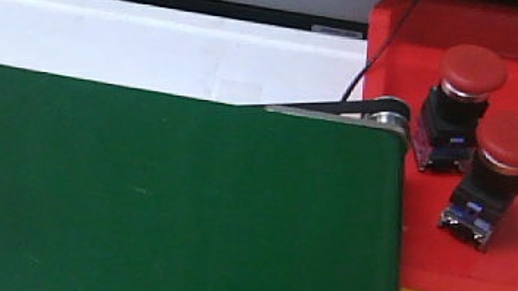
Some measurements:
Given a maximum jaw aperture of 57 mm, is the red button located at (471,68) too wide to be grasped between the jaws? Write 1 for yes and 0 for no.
0
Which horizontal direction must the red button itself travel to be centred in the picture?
Left
